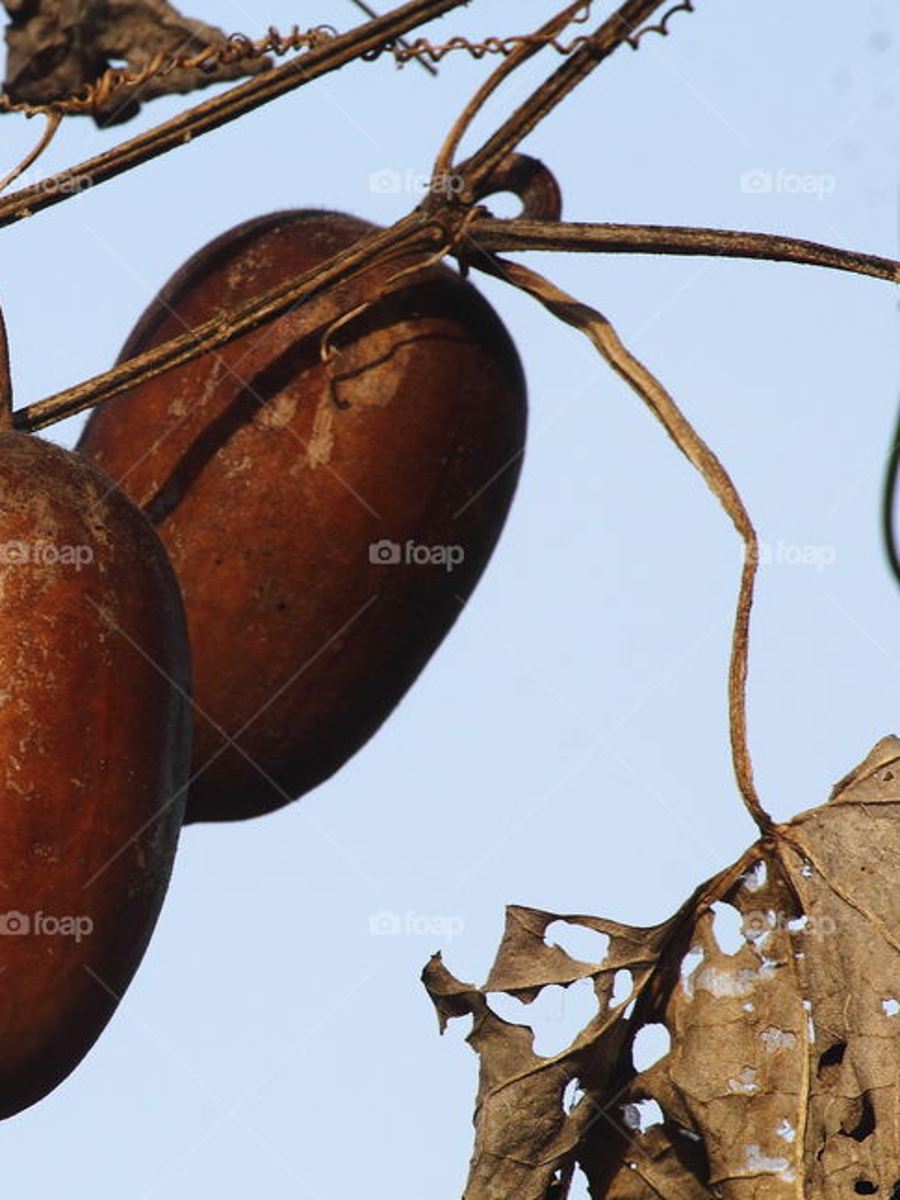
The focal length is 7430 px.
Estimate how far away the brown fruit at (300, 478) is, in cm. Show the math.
Endpoints: (289, 208), (285, 805)
True size ≈ 6.3 cm
Size in the image = √((289 − 285)² + (805 − 208)²) = 597 px
Distance = focal length × true size ÷ size in the image = 7430 × 6.3 ÷ 597 = 78.4 cm
